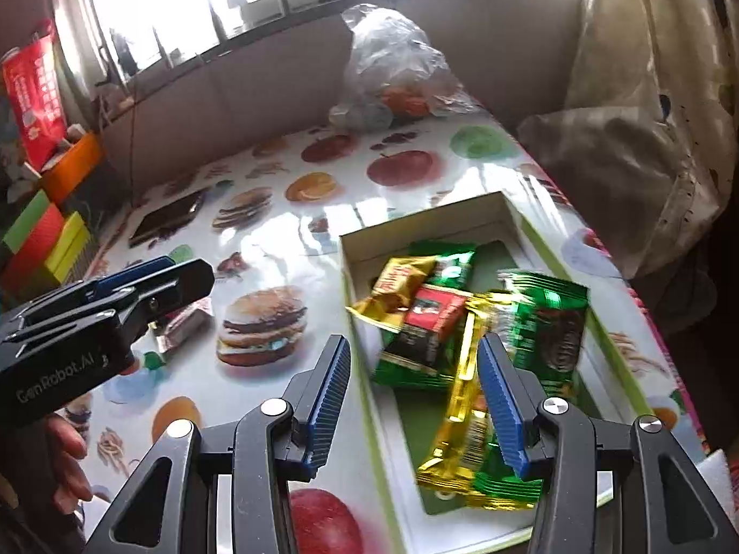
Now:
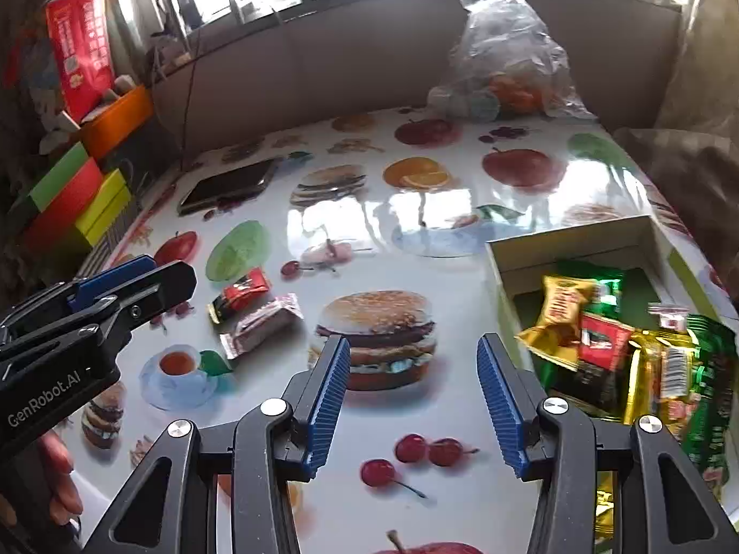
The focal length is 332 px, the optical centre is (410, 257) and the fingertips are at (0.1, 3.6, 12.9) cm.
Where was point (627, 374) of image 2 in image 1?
[462, 336]
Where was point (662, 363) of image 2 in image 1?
[492, 322]
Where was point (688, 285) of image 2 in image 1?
[540, 249]
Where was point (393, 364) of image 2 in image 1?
[273, 343]
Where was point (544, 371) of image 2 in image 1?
[385, 338]
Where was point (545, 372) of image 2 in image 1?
[385, 338]
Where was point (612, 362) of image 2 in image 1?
[437, 324]
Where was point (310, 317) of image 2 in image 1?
[219, 314]
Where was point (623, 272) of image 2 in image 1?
[477, 246]
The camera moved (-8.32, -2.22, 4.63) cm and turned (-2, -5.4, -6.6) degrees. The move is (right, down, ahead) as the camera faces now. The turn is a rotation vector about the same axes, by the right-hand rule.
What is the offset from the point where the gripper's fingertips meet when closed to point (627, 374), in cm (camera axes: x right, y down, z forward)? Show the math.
In image 1: (462, 336)
Lens distortion: too large to triangulate
Depth by eye ≈ 16.0 cm
Right of the camera ≈ 13.1 cm
Down from the camera ≈ 7.1 cm
From the fingertips = (right, down, depth) - fingertips = (13.1, 7.1, 16.0) - (0.1, 3.6, 12.9) = (13.0, 3.5, 3.1) cm
Between the fingers? no
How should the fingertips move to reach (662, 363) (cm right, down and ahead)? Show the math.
In image 1: (492, 322)
Lens distortion: too large to triangulate
Depth by eye ≈ 14.4 cm
Right of the camera ≈ 14.6 cm
Down from the camera ≈ 6.1 cm
From the fingertips = (right, down, depth) - fingertips = (14.6, 6.1, 14.4) - (0.1, 3.6, 12.9) = (14.5, 2.5, 1.5) cm
Between the fingers? no
